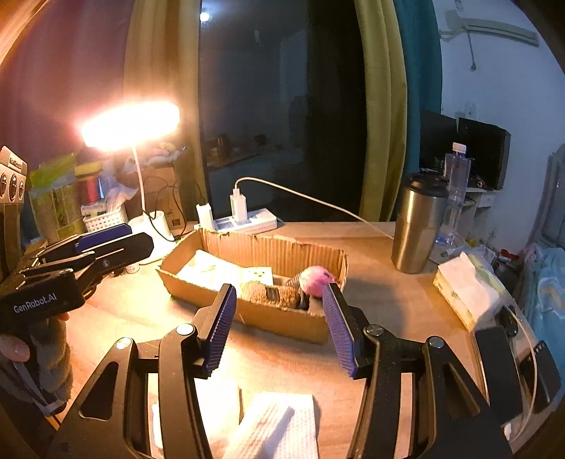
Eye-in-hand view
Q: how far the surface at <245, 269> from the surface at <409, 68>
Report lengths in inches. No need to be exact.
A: 41 in
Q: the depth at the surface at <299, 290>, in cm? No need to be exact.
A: 28 cm
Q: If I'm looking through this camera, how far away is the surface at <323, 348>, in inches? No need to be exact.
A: 9 in
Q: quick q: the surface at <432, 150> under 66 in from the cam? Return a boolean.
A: true
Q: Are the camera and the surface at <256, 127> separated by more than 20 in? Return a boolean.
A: true
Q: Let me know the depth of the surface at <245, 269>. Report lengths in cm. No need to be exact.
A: 33 cm
